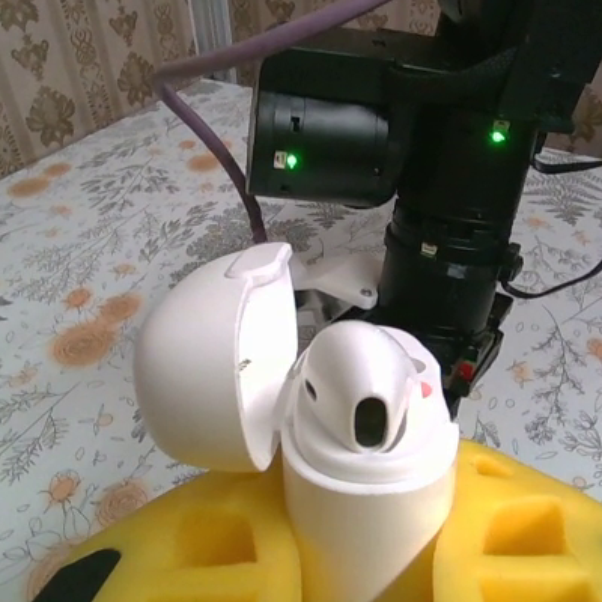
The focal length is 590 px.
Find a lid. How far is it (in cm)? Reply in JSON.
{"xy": [217, 348], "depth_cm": 5.9}
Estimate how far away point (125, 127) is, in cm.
72.6
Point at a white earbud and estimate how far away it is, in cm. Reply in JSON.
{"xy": [357, 373], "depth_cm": 6.1}
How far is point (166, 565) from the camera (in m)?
0.06
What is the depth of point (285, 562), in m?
0.06
